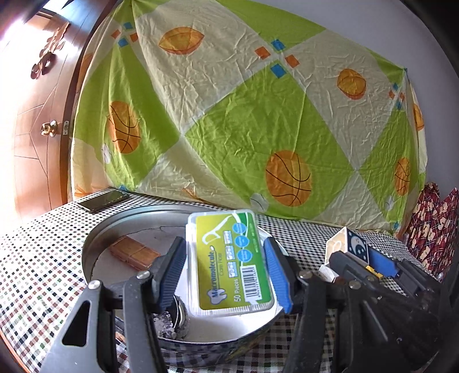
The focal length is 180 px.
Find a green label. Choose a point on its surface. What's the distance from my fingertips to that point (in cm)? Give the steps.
Where the fingertips would meet: pixel (224, 241), depth: about 13.1 cm
Green label: pixel (231, 272), depth: about 10.0 cm
Ahead = object depth - fingertip depth = 10.0 - 13.1 = -3.1 cm
Right of the fingertips: about 0.5 cm
Down from the fingertips: about 1.2 cm
Total distance = sqrt(ahead^2 + right^2 + down^2) = sqrt((-3.1)^2 + 0.5^2 + 1.2^2) = 3.4 cm
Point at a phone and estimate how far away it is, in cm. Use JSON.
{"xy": [106, 200], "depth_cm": 39.9}
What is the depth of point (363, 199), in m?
0.472
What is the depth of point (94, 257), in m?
0.178
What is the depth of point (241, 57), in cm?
37.4
